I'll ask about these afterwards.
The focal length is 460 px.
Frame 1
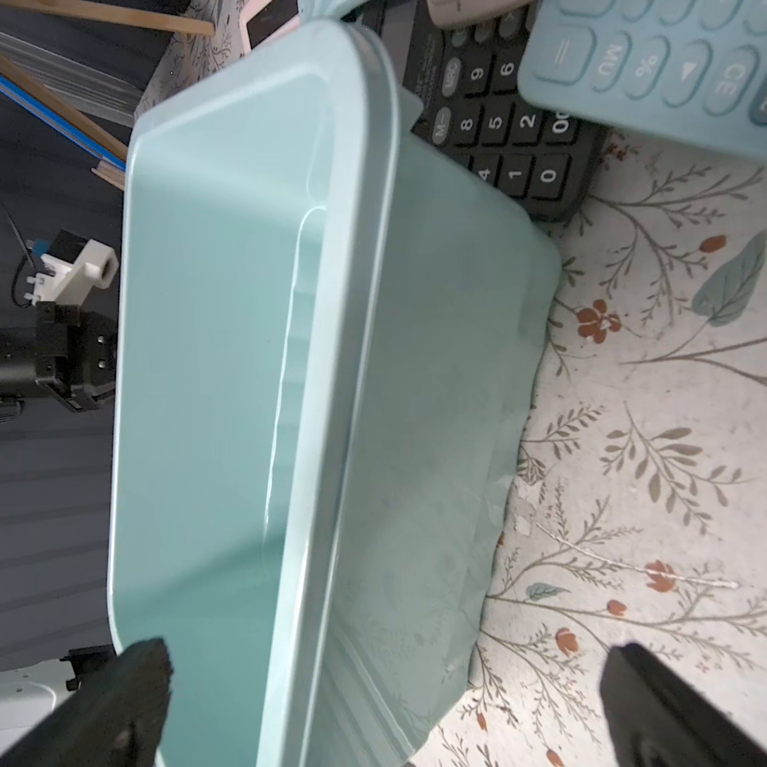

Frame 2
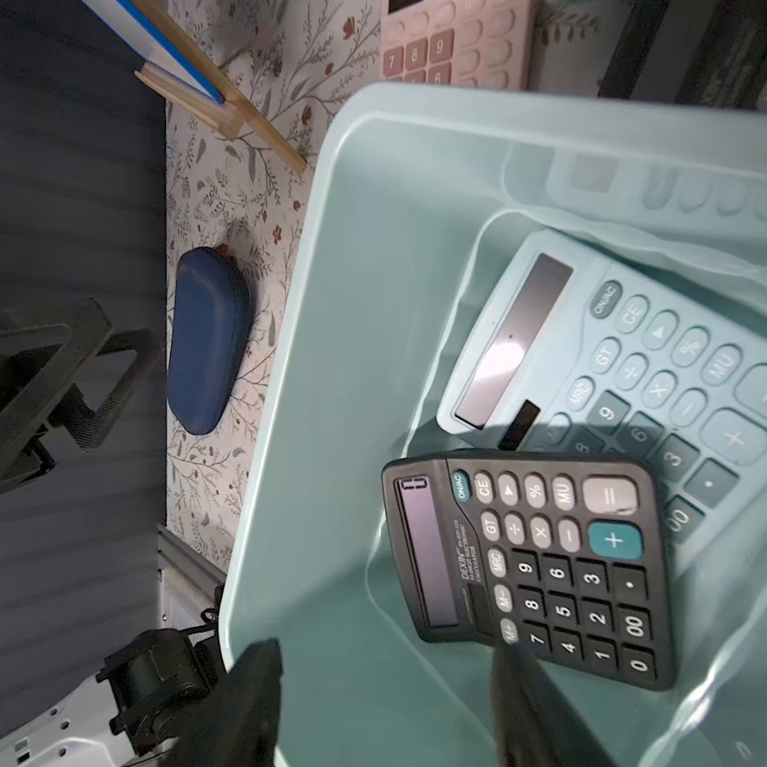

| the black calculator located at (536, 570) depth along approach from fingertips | 4.9 inches |
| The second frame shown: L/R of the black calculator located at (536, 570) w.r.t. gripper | right |
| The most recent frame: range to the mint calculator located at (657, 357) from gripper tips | 7.4 inches |
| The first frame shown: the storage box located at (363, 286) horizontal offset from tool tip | 0.3 inches left |
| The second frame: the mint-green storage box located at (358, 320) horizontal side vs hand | left |
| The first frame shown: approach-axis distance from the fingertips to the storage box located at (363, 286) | 2.0 inches |
